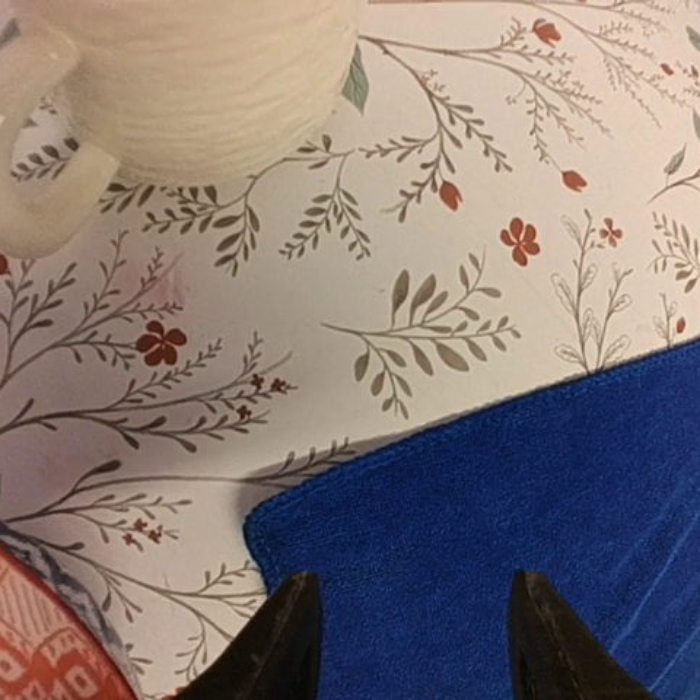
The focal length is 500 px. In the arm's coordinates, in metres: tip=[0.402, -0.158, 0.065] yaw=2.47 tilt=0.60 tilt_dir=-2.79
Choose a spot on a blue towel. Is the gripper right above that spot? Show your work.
Blue towel: at (691, 489)
Going straight down, the gripper lands at: (352, 516)
Error right in the image ~ 0.158 m
Error up in the image ~ -0.010 m, ignoring height (the point only appears above the landing spot because of the viewpoint)
Image right, in the arm's axes = (cos(yaw), sin(yaw)) = (cos(2.47), sin(2.47)) = (-0.783, 0.622)
Image up, in the arm's axes = (-sin(yaw), cos(yaw)) = (-0.622, -0.783)
Move = error right * image right + error up * image up = 0.158 * (-0.783, 0.622) + (-0.010) * (-0.622, -0.783) = (-0.117, 0.106) m
Target = tip + move = (0.402, -0.158) + (-0.117, 0.106) = (0.285, -0.052) m
Distance to move = sqrt((-0.117)**2 + 0.106**2) = 0.158 m
Lined up (within 0.02 m)? 0.158 >= 0.02, so no
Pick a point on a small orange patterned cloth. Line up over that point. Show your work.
Small orange patterned cloth: at (47, 642)
Going straight down, the gripper lands at: (352, 516)
Error right in the image ~ -0.105 m
Error up in the image ~ -0.040 m
Image right, in the arm's axes = (cos(yaw), sin(yaw)) = (cos(2.47), sin(2.47)) = (-0.783, 0.622)
Image up, in the arm's axes = (-sin(yaw), cos(yaw)) = (-0.622, -0.783)
Move = error right * image right + error up * image up = -0.105 * (-0.783, 0.622) + (-0.040) * (-0.622, -0.783) = (0.107, -0.034) m
Target = tip + move = (0.402, -0.158) + (0.107, -0.034) = (0.509, -0.192) m
Distance to move = sqrt(0.107**2 + (-0.034)**2) = 0.112 m
Already lined up (within 0.02 m)? 0.112 >= 0.02, so no
